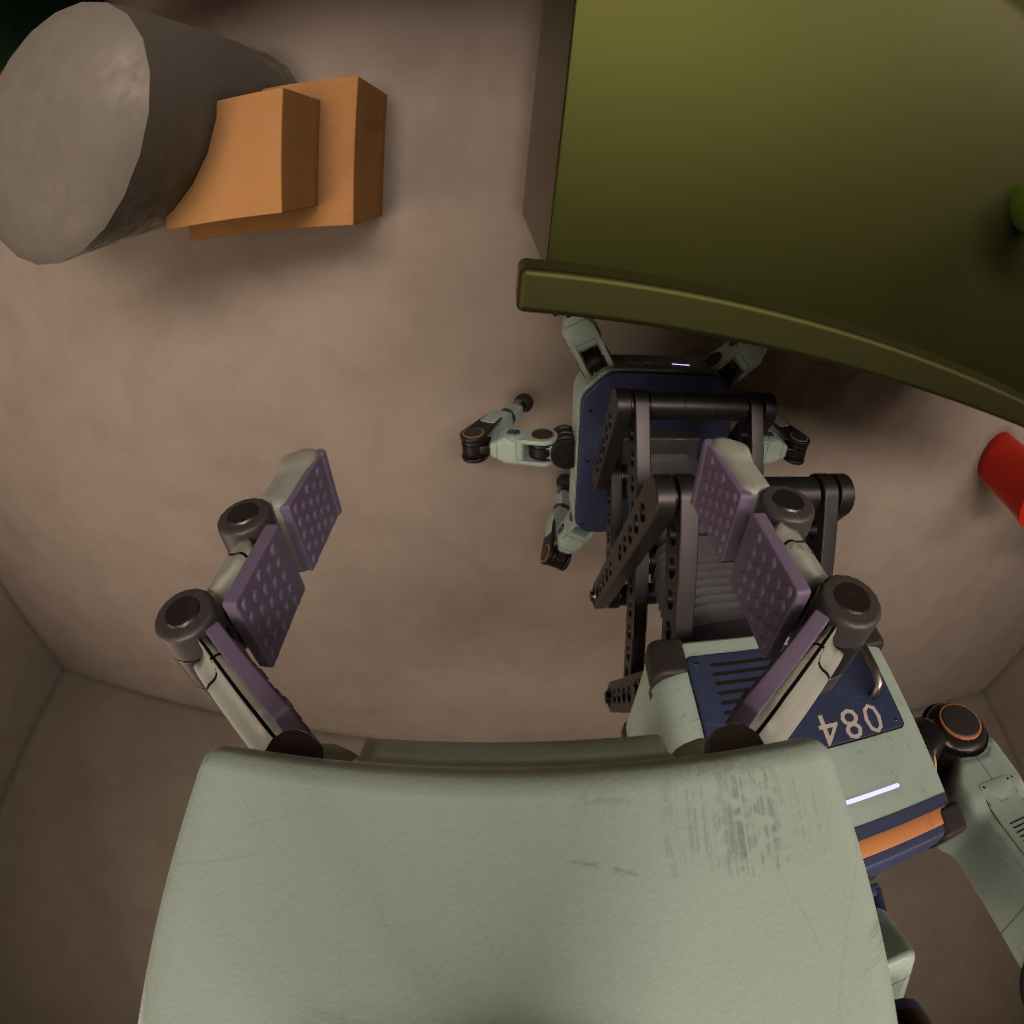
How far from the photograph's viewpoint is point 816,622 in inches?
3.07

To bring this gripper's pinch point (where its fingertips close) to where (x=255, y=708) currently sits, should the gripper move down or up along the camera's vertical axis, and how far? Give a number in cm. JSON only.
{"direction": "down", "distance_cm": 4.3}

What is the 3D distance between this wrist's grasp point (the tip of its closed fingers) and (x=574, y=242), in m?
0.251

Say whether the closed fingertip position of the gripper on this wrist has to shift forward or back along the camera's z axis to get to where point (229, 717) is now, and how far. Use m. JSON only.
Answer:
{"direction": "back", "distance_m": 0.067}

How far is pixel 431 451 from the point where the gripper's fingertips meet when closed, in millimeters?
1171

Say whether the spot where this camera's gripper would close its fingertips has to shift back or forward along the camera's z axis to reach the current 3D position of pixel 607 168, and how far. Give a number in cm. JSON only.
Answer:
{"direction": "forward", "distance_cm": 13.7}

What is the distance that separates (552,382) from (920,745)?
104.0 cm

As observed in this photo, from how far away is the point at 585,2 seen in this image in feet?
0.651

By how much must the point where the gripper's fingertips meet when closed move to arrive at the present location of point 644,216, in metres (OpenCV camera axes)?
(0.092, -0.196, 0.157)

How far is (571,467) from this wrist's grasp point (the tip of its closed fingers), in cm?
86.5

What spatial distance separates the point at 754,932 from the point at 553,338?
115.5 cm

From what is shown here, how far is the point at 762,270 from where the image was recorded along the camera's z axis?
12.39 inches

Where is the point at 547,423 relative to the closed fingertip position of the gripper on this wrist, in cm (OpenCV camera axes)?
(8.9, -21.2, 109.3)

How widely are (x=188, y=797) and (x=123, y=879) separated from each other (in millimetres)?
610

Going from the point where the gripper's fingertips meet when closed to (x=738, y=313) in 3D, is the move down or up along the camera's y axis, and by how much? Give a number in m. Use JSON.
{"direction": "up", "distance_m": 0.122}

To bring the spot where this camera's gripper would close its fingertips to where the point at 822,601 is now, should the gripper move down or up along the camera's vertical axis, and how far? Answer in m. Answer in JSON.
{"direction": "down", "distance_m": 0.028}

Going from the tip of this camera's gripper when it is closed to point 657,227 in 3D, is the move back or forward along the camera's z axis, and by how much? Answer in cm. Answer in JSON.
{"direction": "forward", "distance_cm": 16.2}

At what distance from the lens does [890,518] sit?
4.687 ft

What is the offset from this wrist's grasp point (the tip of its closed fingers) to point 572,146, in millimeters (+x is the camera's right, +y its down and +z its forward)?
(40, -234, 128)

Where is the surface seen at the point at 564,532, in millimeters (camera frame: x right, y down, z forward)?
(119, 47, 1120)
